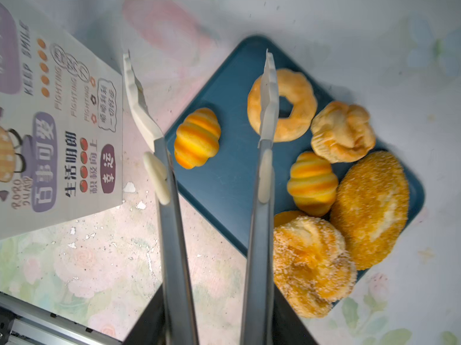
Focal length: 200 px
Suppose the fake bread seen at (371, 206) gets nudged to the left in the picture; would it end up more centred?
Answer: yes
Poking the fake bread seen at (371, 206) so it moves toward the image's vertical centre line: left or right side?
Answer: right
